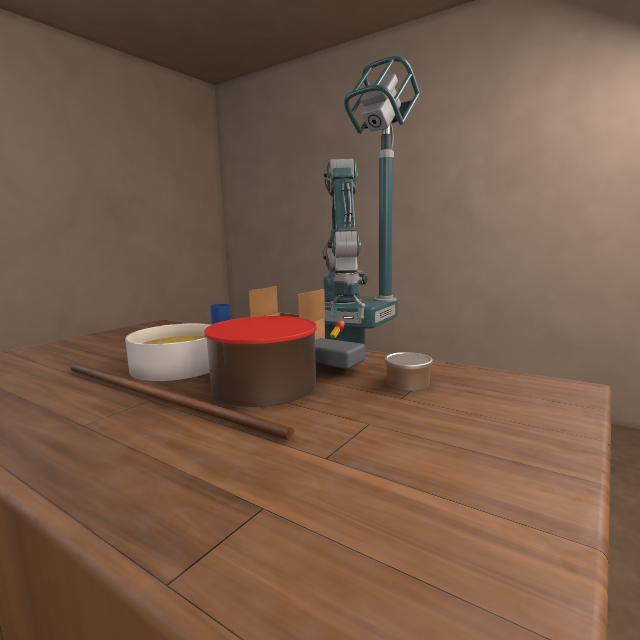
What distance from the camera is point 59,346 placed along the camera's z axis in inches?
53.98

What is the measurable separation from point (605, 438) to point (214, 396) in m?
0.72

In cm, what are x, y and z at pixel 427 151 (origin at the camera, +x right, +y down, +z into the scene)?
(69.5, -109.0, 271.5)

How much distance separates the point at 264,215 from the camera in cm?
357.9

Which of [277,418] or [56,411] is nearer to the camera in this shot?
[277,418]

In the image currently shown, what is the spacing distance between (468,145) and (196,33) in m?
1.89

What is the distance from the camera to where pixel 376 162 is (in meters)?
2.92

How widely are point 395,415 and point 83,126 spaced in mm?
3019

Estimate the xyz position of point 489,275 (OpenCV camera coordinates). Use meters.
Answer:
(1.063, -0.279, 2.632)

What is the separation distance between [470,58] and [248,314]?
2.58 metres

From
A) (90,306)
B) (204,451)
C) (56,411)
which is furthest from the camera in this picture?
(90,306)

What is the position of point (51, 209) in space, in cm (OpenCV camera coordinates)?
(-171.3, -70.5, 267.8)

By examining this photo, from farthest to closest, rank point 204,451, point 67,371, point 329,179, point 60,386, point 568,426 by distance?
point 329,179 > point 67,371 > point 60,386 > point 568,426 > point 204,451

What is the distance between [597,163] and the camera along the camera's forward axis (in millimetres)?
2225

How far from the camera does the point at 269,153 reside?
3435 mm

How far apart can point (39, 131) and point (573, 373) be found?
3.54 metres

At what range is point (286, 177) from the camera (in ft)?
11.09

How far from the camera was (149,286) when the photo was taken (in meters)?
3.30

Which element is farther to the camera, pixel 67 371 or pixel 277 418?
pixel 67 371

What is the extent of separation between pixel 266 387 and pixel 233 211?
3.21m

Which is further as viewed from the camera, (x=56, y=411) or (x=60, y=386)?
(x=60, y=386)

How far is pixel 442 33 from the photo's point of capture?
254.2 cm

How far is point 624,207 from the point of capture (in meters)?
2.19
